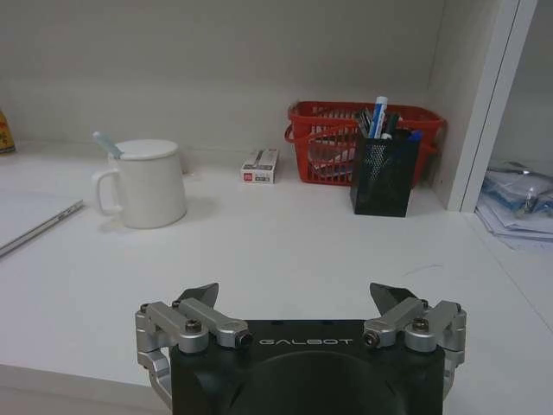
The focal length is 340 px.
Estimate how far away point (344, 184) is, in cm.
58.2
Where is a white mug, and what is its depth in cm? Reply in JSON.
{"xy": [149, 188], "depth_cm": 41.5}
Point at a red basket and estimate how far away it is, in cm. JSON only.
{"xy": [321, 131], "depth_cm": 53.0}
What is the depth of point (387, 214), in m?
0.48
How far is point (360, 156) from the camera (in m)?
0.47
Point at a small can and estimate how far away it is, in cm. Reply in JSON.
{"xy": [6, 142], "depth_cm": 69.3}
